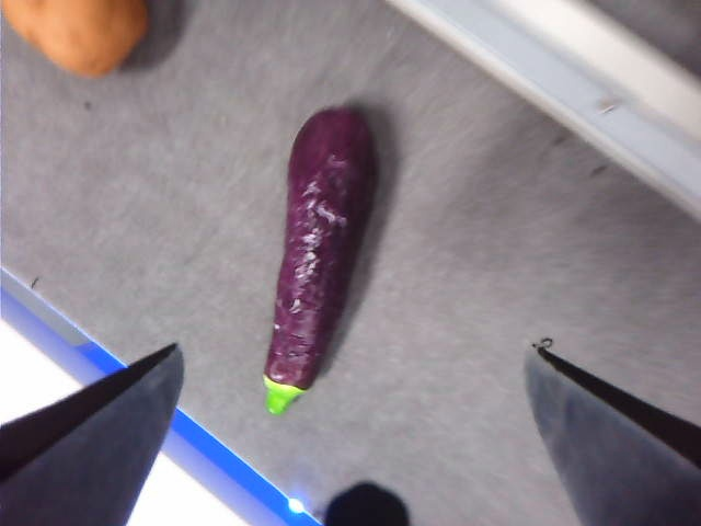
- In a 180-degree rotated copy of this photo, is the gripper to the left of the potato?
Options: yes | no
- yes
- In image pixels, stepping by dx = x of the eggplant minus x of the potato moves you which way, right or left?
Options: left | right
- right
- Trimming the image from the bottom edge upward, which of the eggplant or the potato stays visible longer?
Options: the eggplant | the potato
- the potato
